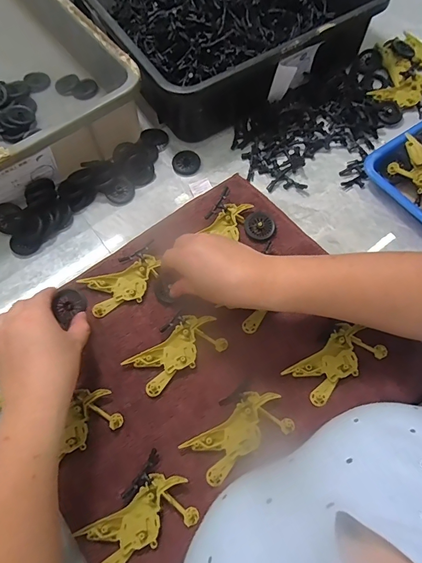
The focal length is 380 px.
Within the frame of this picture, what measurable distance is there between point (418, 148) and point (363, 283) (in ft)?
0.767

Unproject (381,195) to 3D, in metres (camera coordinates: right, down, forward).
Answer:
(0.222, -0.112, 0.489)

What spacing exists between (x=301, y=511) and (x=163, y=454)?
160 mm

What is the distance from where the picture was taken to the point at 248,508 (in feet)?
0.914

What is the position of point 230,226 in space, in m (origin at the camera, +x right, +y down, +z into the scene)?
(0.024, -0.069, 0.467)

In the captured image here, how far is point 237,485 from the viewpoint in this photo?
30.9cm

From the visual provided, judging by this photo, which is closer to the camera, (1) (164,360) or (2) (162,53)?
(1) (164,360)

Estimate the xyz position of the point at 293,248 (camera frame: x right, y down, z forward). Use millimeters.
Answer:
(100, -39, 453)

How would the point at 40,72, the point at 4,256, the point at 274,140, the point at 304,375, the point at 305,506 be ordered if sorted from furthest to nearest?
the point at 40,72 → the point at 274,140 → the point at 4,256 → the point at 304,375 → the point at 305,506

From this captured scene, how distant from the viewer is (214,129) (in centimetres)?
53.5

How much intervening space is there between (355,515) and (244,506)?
8.8 cm

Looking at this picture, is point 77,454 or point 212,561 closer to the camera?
point 212,561

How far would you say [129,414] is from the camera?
38.6cm

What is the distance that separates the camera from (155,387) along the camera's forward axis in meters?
0.392

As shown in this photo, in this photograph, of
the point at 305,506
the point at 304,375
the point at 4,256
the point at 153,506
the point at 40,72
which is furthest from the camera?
the point at 40,72

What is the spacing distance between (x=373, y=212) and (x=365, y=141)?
0.377 ft

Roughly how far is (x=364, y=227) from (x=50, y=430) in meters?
0.413

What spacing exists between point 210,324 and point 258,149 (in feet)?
0.873

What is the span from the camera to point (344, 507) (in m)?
0.237

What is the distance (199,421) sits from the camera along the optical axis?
38.4 cm

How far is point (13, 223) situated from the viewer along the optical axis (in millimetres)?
479

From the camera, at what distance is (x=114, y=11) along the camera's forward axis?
60.9cm

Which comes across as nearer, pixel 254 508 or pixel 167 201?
pixel 254 508
